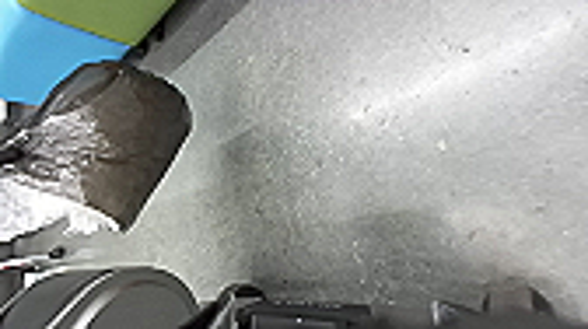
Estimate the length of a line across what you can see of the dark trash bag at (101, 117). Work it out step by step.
Real size ~ 26.0 cm
Edges: (67, 197), (124, 65)
Size in the image = sqrt((124 - 67)**2 + (197 - 65)**2) = 144 px
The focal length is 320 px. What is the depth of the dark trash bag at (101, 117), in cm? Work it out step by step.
Distance = focal length * real size / size in the image = 320 * 26.0 / 144 = 57.8 cm
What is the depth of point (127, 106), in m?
0.588
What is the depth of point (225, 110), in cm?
96.3
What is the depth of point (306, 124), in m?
0.775
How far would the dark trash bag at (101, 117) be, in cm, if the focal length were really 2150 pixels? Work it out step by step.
Distance = focal length * real size / size in the image = 2150 * 26.0 / 144 = 388.2 cm
